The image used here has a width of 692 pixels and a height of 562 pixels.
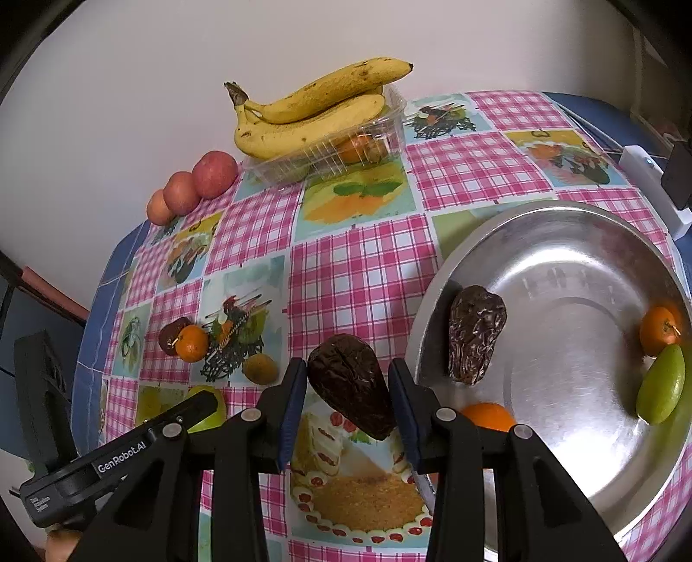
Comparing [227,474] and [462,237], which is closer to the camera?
[227,474]

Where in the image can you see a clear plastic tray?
(346,151)

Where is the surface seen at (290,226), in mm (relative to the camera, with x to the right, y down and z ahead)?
(-53, -69, 249)

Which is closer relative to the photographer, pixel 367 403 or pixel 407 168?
pixel 367 403

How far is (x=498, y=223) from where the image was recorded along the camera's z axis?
0.144 metres

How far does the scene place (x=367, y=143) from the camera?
0.234 meters

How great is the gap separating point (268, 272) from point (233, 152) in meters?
0.305

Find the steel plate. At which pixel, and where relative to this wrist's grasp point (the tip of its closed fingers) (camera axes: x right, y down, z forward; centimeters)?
(562, 241), offset (15.4, -7.6, 0.9)

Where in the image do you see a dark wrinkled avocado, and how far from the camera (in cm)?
(353, 384), 10.4 cm

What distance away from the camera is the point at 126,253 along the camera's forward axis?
47.7 cm

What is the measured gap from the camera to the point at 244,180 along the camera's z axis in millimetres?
362

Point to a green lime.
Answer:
[661, 384]

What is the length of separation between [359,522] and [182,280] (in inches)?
12.70

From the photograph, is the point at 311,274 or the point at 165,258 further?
the point at 165,258

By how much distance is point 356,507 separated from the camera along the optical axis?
130 mm

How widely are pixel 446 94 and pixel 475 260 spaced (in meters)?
0.313

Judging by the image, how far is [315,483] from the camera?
0.146m

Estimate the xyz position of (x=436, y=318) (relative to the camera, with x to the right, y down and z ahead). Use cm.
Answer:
(5.0, 1.2, 13.9)

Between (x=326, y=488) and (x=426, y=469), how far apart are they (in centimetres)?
11.6

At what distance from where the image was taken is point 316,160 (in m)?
0.244

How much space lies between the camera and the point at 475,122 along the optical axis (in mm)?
241
